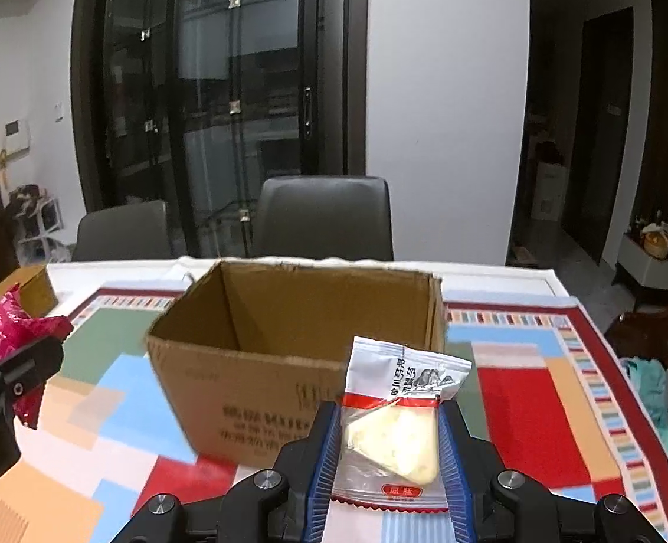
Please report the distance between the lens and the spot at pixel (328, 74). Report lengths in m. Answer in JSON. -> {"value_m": 1.31}
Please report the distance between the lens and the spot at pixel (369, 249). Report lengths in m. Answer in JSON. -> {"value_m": 0.94}
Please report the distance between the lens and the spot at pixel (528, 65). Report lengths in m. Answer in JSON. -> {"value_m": 1.05}
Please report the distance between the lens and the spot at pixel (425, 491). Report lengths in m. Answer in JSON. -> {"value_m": 0.10}
